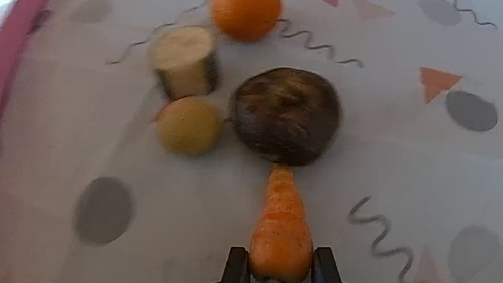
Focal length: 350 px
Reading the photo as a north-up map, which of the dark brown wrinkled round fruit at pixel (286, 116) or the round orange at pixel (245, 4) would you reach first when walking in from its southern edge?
the dark brown wrinkled round fruit

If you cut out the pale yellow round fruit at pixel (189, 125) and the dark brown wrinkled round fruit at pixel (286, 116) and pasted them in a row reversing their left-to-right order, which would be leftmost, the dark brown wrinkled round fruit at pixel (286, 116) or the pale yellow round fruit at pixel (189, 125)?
the dark brown wrinkled round fruit

